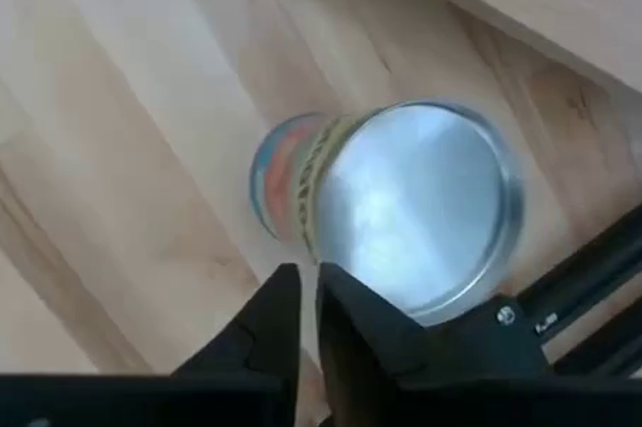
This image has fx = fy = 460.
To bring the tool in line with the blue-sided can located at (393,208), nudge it right.
